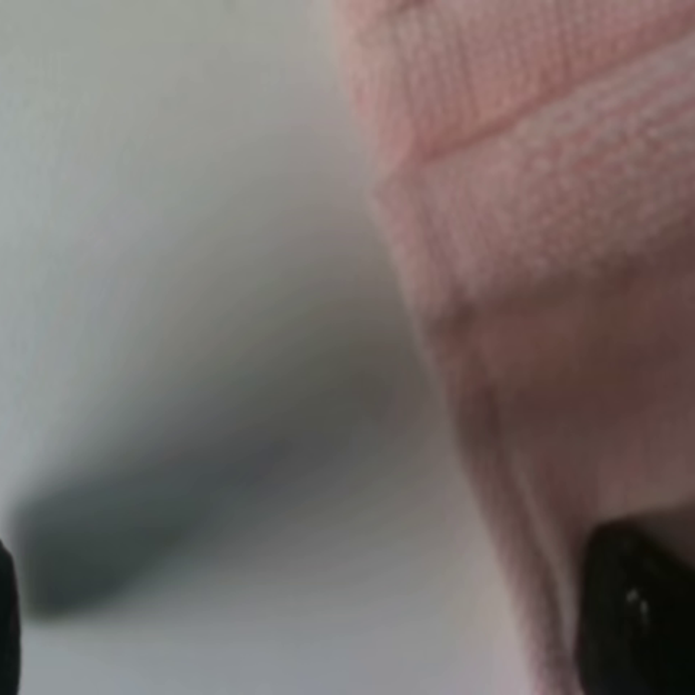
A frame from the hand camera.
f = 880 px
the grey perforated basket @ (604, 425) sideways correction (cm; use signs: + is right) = Grey perforated basket not visible.
required lateral move for the pink towel @ (561, 261) = right
